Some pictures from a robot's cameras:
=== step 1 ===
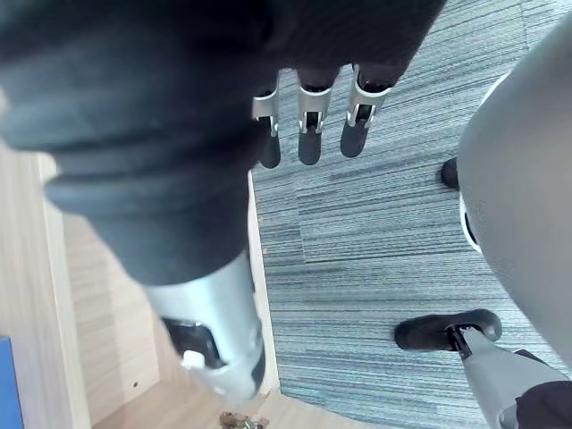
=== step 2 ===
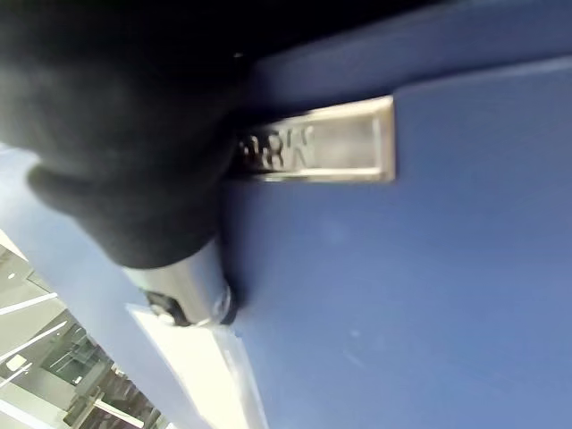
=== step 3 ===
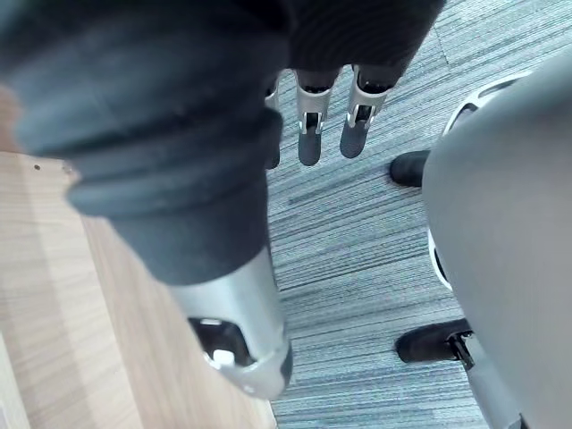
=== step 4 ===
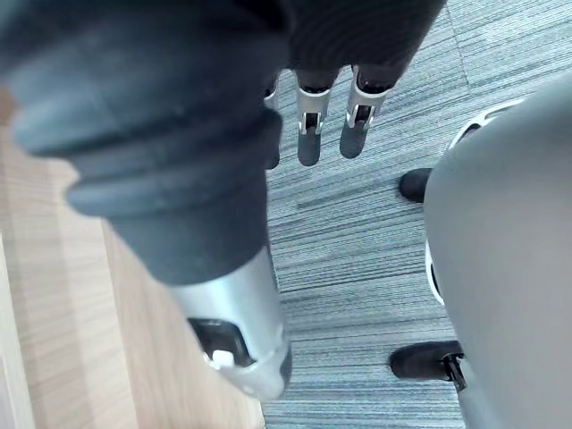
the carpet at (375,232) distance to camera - 56.9 cm
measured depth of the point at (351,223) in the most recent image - 58.6 cm
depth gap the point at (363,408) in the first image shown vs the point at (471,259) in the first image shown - 10.3 cm
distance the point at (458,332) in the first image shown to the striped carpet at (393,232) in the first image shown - 21.8 cm
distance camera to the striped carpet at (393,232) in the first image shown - 57.0 cm
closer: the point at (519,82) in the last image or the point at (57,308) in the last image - the point at (519,82) in the last image
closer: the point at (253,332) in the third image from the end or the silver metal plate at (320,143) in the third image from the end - the silver metal plate at (320,143) in the third image from the end
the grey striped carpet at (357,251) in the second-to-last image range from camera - 57.8 cm
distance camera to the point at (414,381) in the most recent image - 55.2 cm
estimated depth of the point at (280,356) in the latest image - 8.0 cm
